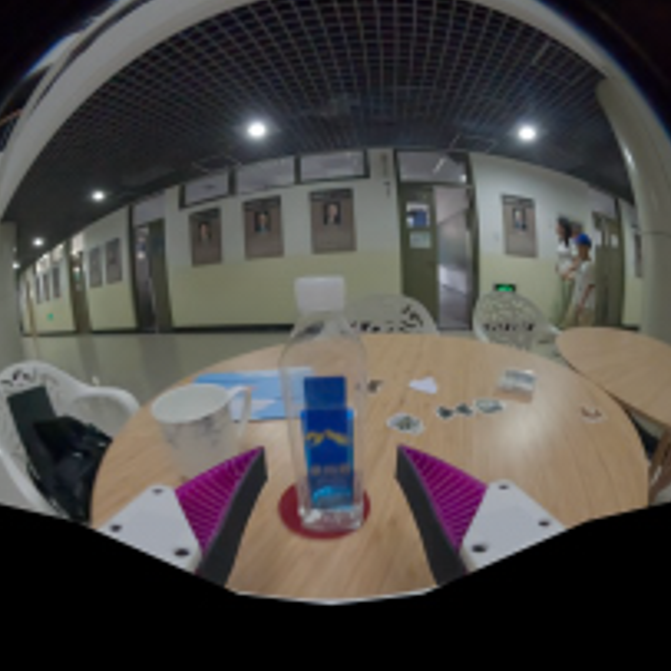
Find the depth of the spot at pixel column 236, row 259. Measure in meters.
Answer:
4.1
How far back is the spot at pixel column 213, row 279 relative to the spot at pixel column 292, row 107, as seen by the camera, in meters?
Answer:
2.2
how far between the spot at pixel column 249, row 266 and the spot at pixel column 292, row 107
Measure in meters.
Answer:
2.5
